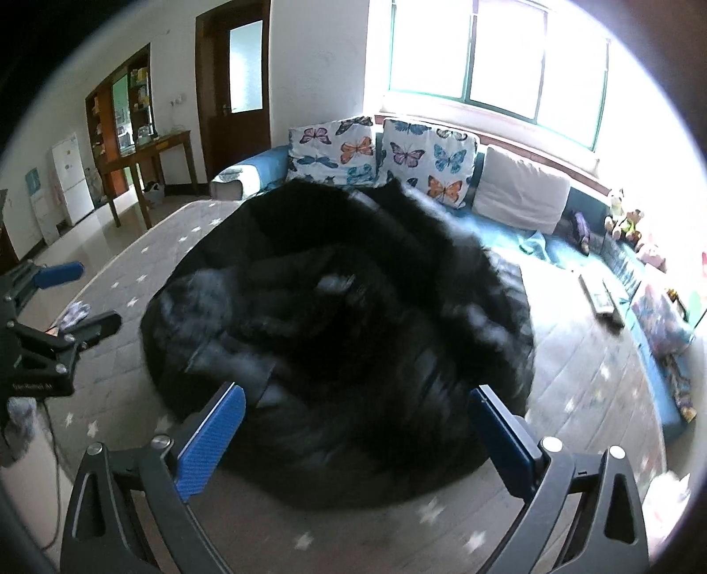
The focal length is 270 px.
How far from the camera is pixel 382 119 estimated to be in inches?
64.62

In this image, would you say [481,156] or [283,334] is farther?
[481,156]

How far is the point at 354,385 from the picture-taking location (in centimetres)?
20.7

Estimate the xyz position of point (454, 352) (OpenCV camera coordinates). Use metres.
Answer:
(0.077, 0.035, 0.200)

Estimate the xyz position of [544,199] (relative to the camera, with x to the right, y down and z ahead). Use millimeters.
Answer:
(1283, -728, 1415)

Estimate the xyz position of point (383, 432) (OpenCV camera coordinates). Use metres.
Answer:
(0.021, 0.093, 0.187)

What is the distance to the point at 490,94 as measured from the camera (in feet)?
5.91

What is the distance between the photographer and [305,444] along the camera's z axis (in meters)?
0.17

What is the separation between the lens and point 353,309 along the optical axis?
0.705ft

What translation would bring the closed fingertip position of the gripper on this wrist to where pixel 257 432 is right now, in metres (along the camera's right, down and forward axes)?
(-0.069, 0.051, 0.036)

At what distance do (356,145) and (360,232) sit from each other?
70.47 inches

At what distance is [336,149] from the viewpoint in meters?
1.70

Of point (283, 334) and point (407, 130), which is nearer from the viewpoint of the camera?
point (283, 334)

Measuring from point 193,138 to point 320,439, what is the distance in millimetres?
3323

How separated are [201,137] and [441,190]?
2531 mm

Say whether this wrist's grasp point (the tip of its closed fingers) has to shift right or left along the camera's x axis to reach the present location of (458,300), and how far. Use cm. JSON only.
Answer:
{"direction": "right", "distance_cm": 8.3}

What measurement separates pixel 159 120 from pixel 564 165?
4.27 metres

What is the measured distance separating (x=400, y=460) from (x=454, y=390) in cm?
6.9

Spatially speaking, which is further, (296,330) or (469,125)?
(469,125)

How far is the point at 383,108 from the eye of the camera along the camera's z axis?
211.4 cm

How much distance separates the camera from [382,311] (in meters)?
0.22

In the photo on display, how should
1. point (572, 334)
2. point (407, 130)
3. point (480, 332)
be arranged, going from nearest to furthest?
point (480, 332) < point (572, 334) < point (407, 130)

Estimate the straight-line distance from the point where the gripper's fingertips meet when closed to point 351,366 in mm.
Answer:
84

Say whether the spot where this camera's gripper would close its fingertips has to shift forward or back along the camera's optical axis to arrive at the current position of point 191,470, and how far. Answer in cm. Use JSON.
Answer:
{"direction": "back", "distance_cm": 7.0}

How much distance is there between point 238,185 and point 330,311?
5.014 feet

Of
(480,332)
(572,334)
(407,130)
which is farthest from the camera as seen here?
(407,130)

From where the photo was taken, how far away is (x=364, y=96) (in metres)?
1.65
